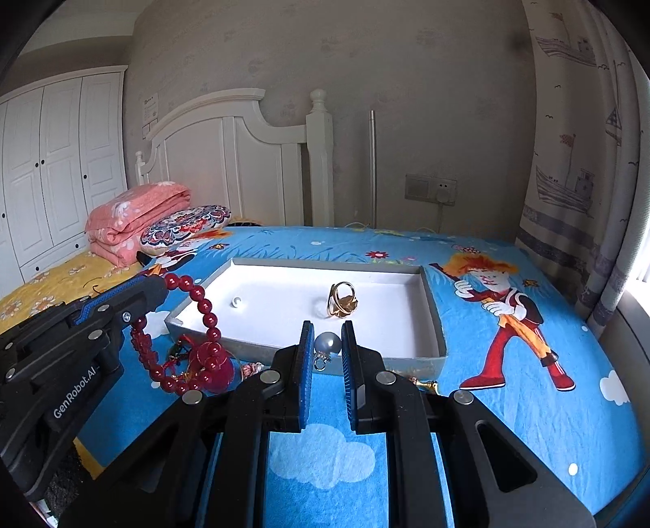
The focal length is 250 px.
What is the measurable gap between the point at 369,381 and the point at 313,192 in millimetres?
866

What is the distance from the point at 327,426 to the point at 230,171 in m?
1.114

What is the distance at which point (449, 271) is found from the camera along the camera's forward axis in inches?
14.96

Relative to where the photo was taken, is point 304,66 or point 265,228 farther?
point 304,66

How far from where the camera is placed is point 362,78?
0.686 meters

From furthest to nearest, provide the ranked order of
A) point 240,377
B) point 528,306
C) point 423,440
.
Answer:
point 528,306, point 240,377, point 423,440

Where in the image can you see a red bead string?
(210, 319)

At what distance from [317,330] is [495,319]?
22.6cm

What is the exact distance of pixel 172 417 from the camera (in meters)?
0.050

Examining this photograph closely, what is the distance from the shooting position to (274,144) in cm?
88.1

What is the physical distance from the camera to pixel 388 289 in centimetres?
33.4

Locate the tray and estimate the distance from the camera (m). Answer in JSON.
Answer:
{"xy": [430, 308], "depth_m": 0.263}

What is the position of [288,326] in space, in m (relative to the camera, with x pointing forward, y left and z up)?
(0.279, 0.043, -0.066)

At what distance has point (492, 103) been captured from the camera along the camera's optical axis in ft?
1.780

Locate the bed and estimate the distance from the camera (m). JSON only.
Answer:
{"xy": [507, 398], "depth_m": 0.163}

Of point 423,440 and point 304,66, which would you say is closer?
point 423,440

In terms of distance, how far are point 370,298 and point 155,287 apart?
25.3cm

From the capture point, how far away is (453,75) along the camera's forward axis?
0.556 meters

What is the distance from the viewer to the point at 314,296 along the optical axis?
328mm

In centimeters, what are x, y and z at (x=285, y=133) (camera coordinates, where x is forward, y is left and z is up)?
(83.9, 15.4, 50.7)

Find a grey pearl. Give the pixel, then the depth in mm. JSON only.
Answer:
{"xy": [328, 343], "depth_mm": 119}
